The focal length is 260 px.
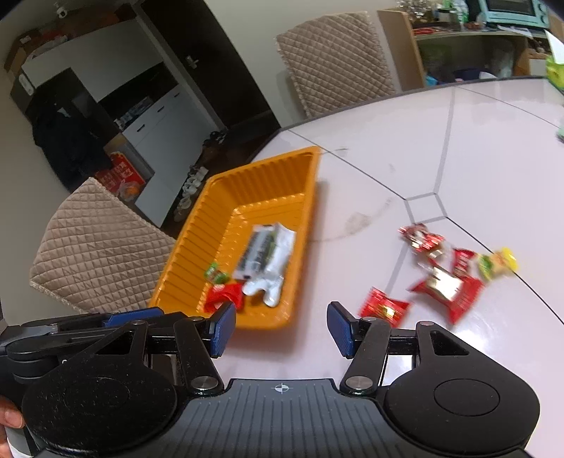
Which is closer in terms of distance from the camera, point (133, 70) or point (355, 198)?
point (355, 198)

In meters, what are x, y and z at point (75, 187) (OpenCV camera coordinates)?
(-1.639, -0.443, 1.577)

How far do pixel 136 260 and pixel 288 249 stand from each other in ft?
2.339

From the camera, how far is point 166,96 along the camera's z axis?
2261 mm

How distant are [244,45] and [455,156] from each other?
122.7 centimetres

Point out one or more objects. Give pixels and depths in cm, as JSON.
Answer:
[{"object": "tray", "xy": [307, 211], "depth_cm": 29.3}, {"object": "yellow-green packet", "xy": [497, 262], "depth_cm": 20.2}]

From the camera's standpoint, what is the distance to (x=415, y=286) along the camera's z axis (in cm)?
22.9

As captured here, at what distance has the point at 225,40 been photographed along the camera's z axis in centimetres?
213.7

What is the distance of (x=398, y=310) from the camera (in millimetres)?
228

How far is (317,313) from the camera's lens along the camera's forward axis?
0.934ft

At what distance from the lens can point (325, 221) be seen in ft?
1.198

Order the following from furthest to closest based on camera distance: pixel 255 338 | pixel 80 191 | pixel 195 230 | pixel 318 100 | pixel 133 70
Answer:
pixel 133 70 → pixel 318 100 → pixel 80 191 → pixel 195 230 → pixel 255 338

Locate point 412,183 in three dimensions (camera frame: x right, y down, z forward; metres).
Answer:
(0.184, -0.085, 0.333)

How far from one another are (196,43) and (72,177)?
1953mm

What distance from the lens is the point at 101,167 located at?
1.737 metres

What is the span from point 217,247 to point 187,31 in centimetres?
301.8

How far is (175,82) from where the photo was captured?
2.412 meters

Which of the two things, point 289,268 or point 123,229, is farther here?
point 123,229
